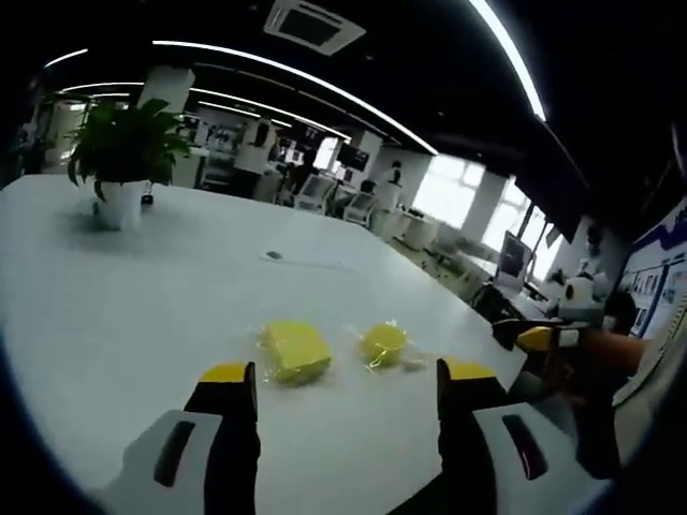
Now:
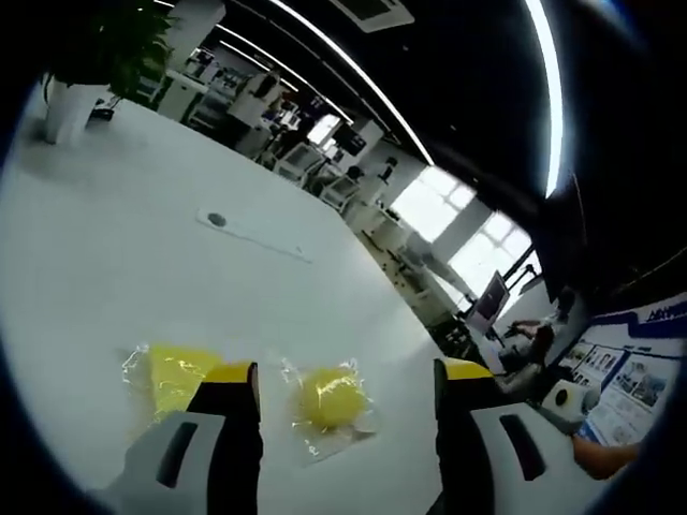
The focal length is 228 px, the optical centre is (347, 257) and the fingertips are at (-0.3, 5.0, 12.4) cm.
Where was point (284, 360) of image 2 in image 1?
[349, 326]
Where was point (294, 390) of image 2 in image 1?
[356, 341]
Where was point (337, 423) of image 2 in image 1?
[390, 359]
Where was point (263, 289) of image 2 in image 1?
[323, 291]
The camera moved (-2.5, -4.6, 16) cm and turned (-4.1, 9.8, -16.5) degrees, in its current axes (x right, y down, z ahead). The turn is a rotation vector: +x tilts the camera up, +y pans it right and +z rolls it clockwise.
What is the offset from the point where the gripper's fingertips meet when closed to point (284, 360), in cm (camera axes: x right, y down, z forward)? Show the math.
In image 1: (349, 326)
Lens distortion: too large to triangulate
Depth ~ 26.9 cm
Right of the camera ~ -8.3 cm
Down from the camera ~ 13.5 cm
From the fingertips = (right, down, depth) - fingertips = (-8.3, 13.5, 26.9) - (-0.3, 5.0, 12.4) = (-8.0, 8.5, 14.5) cm
Between the fingers? no
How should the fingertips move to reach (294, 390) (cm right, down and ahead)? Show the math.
In image 1: (356, 341)
Lens distortion: too large to triangulate
Depth ~ 24.0 cm
Right of the camera ~ -6.5 cm
Down from the camera ~ 16.3 cm
From the fingertips = (right, down, depth) - fingertips = (-6.5, 16.3, 24.0) - (-0.3, 5.0, 12.4) = (-6.2, 11.3, 11.6) cm
Between the fingers? no
